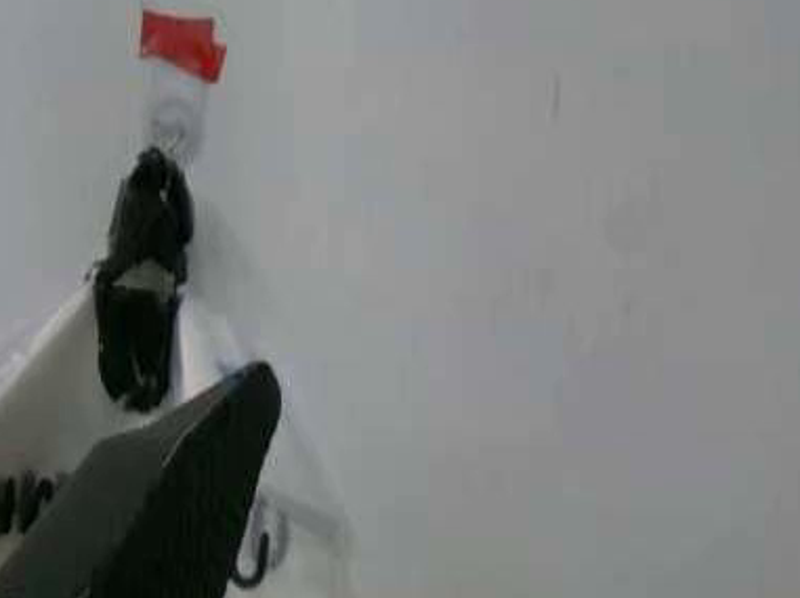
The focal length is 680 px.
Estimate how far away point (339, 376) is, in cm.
46.3
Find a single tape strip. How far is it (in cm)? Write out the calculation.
Pixel: (181, 43)
Edge pixels: (139, 40), (226, 53)
Span in the image = √((226 - 139)² + (53 - 40)²) = 88 px
Real span ≈ 6.1 cm
Depth = focal length · real span / span in the image = 680 · 6.1 / 88 = 47.1 cm
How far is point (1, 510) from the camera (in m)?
0.430
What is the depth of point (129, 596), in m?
0.077
